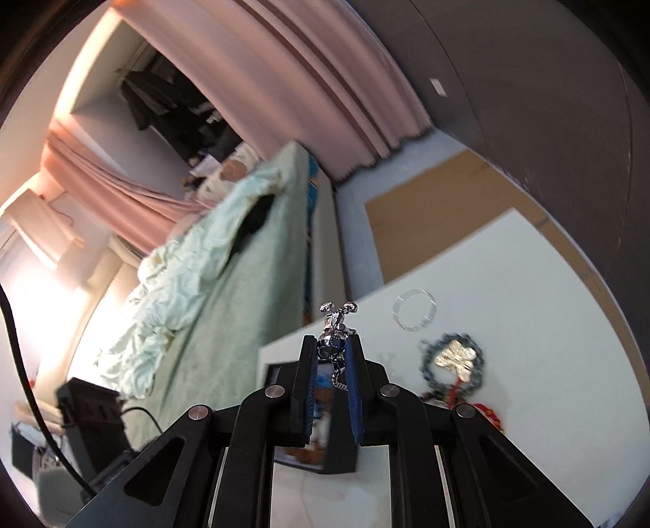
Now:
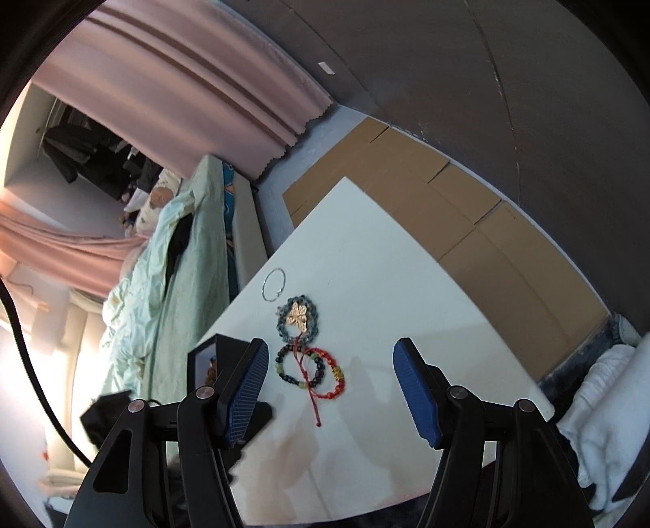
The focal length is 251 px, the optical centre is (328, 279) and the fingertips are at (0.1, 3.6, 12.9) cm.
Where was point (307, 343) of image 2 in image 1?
[466, 396]
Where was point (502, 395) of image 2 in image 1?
out of view
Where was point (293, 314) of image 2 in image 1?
[449, 356]
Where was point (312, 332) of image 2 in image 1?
[476, 384]
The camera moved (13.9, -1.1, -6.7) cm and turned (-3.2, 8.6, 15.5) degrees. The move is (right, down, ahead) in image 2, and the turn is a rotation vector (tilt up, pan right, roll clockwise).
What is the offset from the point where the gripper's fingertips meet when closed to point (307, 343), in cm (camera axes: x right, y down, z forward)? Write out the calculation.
Match in image 1: (466, 396)
Lens distortion: too large to triangulate
Depth ≈ 27.4 cm
Right of the camera ≈ -2.4 cm
Down from the camera ≈ 7.1 cm
From the fingertips = (right, down, depth) - fingertips = (-2.4, 7.1, 27.4) - (0.1, 3.6, 12.9) = (-2.5, 3.5, 14.5) cm
Would the fingertips close on that exact spot? no
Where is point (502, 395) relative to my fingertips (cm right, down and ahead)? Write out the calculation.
Match in image 1: out of view, so can't triangulate
Depth ≈ 13.3 cm
Right of the camera ≈ 12.5 cm
Down from the camera ≈ 8.3 cm
From the fingertips = (right, down, depth) - fingertips = (12.5, 8.3, 13.3) - (0.1, 3.6, 12.9) = (12.4, 4.7, 0.4) cm
Would the fingertips close on that exact spot? no
